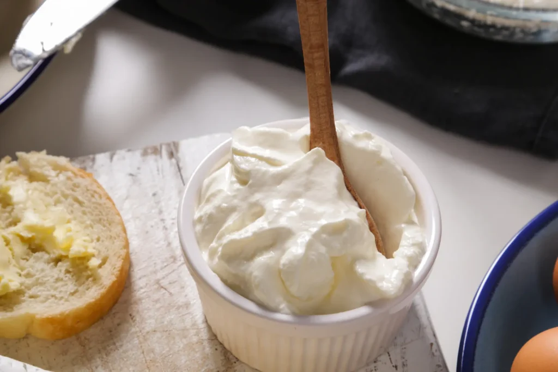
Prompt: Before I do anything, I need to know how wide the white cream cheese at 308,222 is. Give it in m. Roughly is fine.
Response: 0.08m

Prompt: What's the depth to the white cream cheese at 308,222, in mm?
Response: 273mm

